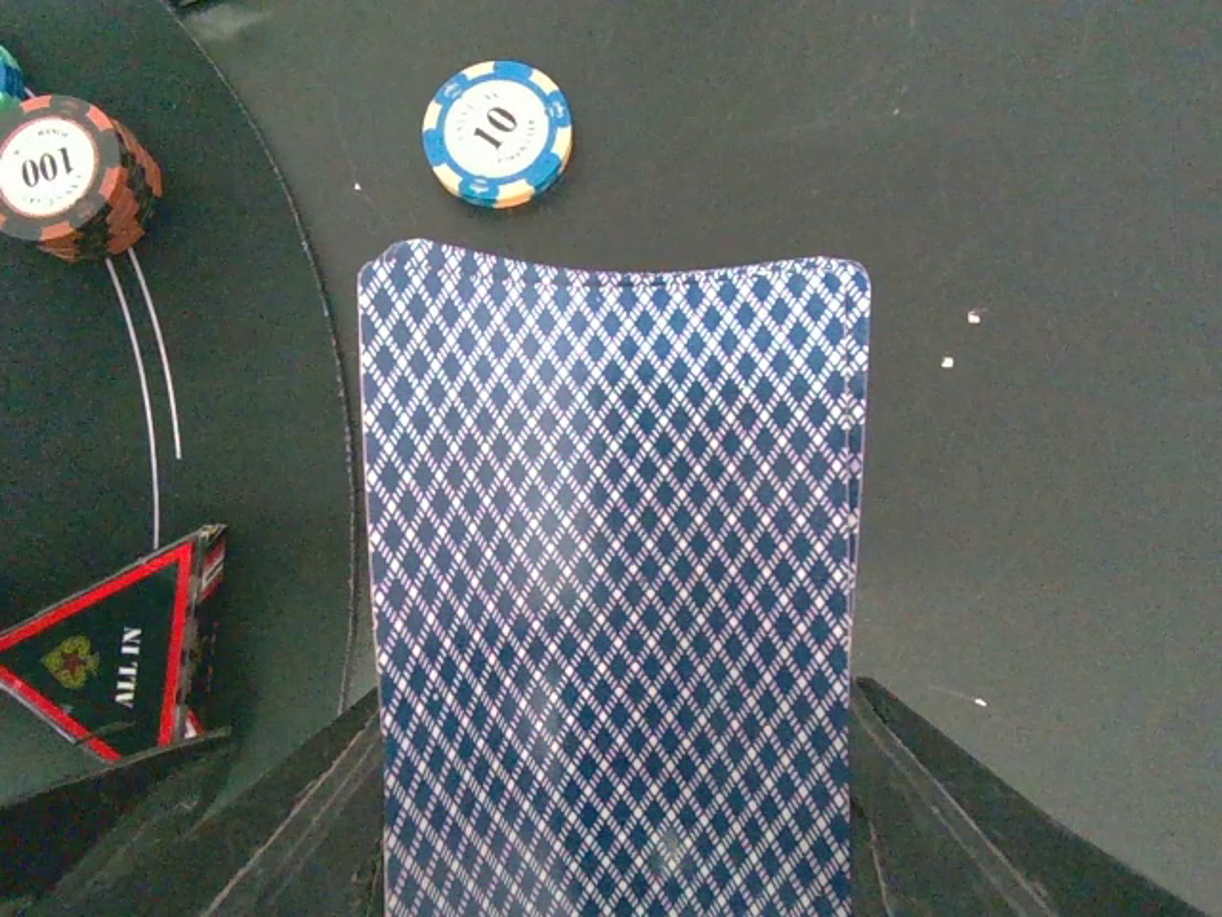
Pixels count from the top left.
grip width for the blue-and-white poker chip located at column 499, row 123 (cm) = 4.0
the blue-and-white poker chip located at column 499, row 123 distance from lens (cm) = 19.7
